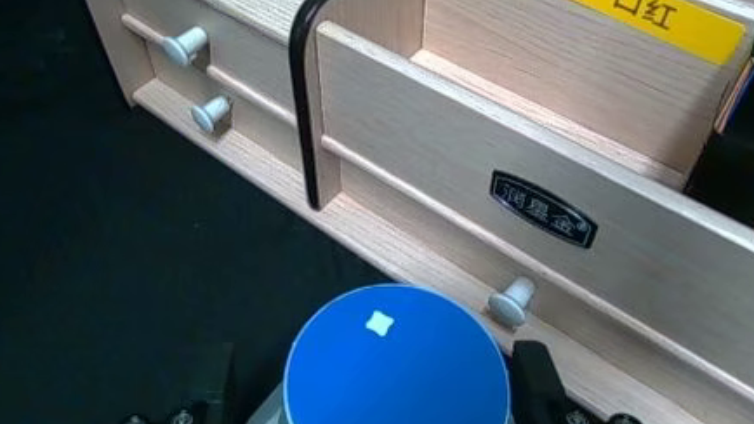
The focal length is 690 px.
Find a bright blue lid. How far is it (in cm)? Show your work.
Pixel: (393, 374)
Endpoints: (284, 392), (508, 392)
Size in pixels = 508 - 284 = 224 px
Real size: about 5.3 cm
Depth = focal length * real size / size in pixels = 690 * 5.3 / 224 = 16.3 cm
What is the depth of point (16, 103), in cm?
31.2
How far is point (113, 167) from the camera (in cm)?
28.3
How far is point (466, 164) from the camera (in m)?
0.188
